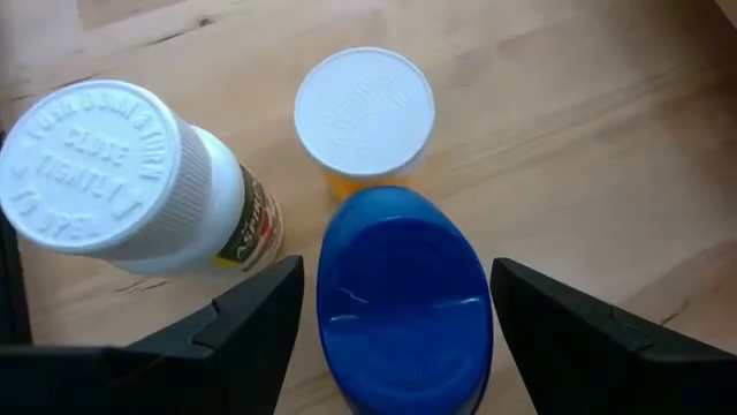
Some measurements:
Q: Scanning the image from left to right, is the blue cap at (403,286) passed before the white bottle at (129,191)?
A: No.
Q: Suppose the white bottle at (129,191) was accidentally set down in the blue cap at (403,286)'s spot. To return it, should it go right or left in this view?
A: Left.
